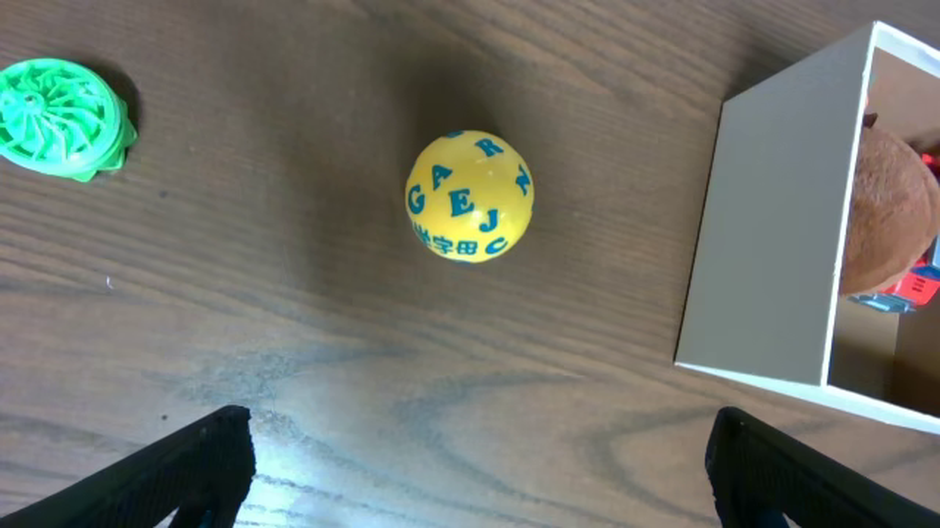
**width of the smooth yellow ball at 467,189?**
Approximately 6.0cm.

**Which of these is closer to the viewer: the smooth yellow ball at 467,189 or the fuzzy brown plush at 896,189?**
The smooth yellow ball.

